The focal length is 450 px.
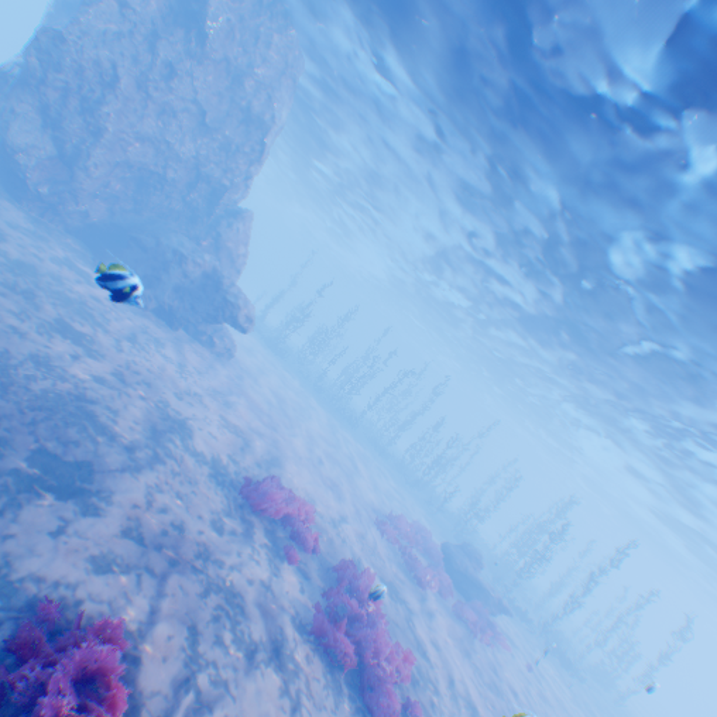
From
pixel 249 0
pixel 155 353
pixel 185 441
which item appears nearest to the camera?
pixel 185 441

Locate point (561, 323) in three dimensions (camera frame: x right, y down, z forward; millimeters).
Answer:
(10021, -1662, 22476)

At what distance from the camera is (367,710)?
8.19 meters

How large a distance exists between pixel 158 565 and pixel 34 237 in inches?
502

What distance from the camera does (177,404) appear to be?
1285cm

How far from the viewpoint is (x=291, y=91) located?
71.5ft

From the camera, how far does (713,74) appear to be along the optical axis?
8339 millimetres

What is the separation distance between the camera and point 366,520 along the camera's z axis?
18238mm

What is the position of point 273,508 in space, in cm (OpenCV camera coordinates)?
(-214, 377, 1112)

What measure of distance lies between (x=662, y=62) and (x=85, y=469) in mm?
13123

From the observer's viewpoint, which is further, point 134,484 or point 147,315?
point 147,315

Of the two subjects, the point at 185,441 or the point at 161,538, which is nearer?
the point at 161,538

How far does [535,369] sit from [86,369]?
28910 mm

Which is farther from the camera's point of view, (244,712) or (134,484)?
(134,484)

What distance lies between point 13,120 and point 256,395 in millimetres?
12828

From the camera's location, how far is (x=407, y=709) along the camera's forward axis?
9039 mm

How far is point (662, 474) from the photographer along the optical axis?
94.2 ft

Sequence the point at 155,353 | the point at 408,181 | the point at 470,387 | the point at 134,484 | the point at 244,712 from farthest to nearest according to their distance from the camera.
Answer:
1. the point at 470,387
2. the point at 408,181
3. the point at 155,353
4. the point at 134,484
5. the point at 244,712

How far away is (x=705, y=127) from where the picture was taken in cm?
921

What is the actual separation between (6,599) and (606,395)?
27151 millimetres

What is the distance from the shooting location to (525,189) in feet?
51.9

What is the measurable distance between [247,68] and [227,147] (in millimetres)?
3215

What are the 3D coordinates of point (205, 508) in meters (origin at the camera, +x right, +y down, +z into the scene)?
(-3.28, 3.23, 9.53)
